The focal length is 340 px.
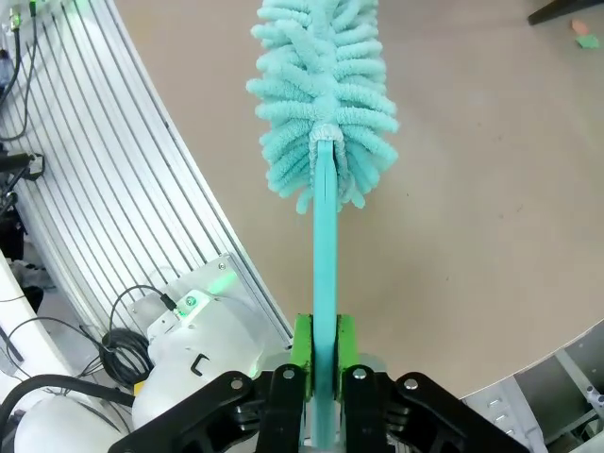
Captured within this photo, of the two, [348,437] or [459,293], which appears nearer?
[348,437]

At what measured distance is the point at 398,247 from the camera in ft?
1.143

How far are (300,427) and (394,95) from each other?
303mm

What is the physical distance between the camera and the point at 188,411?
0.087 m

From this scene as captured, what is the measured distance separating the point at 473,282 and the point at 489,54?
0.820ft

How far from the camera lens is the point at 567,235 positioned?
317mm

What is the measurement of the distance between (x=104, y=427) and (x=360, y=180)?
0.325 meters

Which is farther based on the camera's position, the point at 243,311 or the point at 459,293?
the point at 243,311

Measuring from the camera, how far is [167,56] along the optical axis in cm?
31.5

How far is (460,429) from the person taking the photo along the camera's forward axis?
3.05 inches

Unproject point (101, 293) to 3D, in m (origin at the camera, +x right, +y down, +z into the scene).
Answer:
(-0.391, 0.116, 0.582)

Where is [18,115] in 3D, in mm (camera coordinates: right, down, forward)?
(-580, -243, 494)

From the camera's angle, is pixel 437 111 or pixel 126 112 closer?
pixel 437 111

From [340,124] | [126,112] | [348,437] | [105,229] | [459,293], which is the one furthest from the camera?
[105,229]

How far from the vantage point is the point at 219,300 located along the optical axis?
0.533 meters

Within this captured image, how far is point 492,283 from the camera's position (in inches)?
13.67

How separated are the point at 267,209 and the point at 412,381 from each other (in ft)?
0.897

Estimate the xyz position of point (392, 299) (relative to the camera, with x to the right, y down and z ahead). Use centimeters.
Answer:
(10.2, 7.4, 36.7)

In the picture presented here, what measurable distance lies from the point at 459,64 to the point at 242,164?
0.246 m

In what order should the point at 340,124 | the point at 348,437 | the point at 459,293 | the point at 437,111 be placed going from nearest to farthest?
the point at 348,437, the point at 340,124, the point at 437,111, the point at 459,293

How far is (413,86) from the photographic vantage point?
298 mm

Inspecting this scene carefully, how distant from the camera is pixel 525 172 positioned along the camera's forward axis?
306 mm

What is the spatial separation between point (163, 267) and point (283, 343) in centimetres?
24.0
